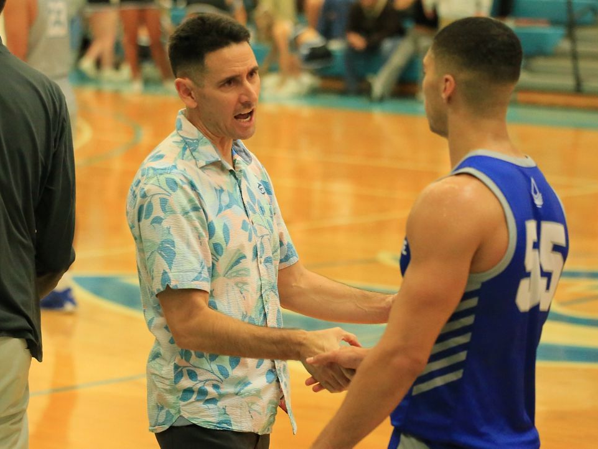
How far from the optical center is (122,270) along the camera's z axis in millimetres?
13487

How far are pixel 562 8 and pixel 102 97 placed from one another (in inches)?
288

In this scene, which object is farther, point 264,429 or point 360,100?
point 360,100

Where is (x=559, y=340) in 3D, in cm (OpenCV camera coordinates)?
(131, 58, 1093)

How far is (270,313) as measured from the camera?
206 inches

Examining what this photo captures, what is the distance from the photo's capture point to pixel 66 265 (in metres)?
5.58

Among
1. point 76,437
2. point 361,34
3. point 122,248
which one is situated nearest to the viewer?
point 76,437

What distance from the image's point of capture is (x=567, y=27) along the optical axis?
3346 centimetres

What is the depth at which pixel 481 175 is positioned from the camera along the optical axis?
14.0ft

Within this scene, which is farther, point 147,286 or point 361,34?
point 361,34

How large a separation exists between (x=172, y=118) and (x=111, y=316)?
16.6 metres

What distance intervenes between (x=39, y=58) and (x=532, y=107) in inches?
802

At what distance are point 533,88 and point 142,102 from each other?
5.83 metres

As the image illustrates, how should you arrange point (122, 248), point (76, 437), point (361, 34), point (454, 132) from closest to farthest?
point (454, 132) → point (76, 437) → point (122, 248) → point (361, 34)

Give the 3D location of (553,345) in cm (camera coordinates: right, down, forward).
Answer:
(126, 60, 1076)

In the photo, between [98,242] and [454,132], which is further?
[98,242]

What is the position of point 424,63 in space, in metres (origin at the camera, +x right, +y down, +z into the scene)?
(0.26, -0.34, 4.52)

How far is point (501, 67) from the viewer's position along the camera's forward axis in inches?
173

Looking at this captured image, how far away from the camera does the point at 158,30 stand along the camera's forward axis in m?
35.9

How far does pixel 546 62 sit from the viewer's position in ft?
109

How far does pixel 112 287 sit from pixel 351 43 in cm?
2106

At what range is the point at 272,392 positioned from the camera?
5.18 m

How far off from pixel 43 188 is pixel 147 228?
553mm
